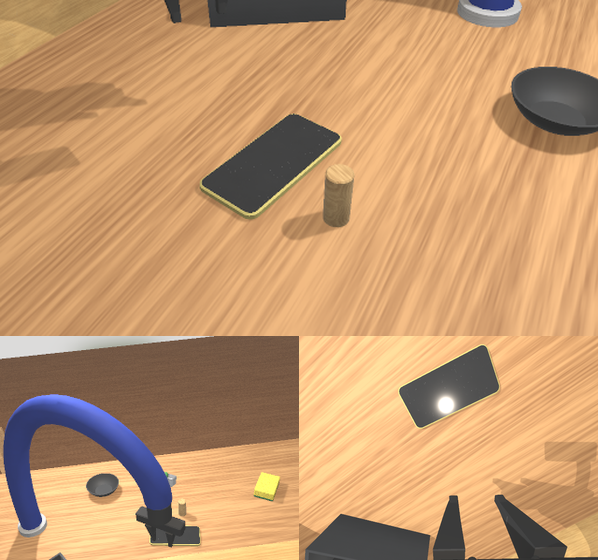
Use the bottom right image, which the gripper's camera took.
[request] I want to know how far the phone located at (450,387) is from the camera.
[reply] 20.6 cm
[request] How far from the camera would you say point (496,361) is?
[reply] 20.5 cm
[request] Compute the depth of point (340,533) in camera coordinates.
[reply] 24.3 cm
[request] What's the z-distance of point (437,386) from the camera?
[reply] 20.5 cm
